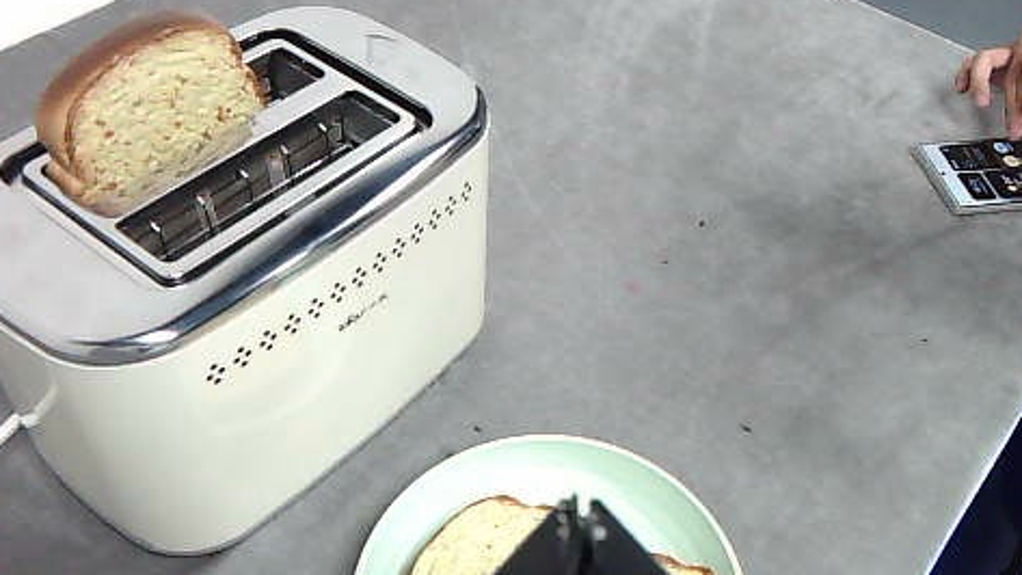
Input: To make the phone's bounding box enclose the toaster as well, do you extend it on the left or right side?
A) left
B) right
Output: A)
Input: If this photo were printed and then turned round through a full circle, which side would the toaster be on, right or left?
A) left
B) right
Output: A)
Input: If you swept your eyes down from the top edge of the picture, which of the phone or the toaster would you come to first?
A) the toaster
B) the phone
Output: B)
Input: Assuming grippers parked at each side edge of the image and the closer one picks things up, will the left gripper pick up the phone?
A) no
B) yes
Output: A)
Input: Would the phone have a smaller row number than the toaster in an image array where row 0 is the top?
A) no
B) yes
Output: B)
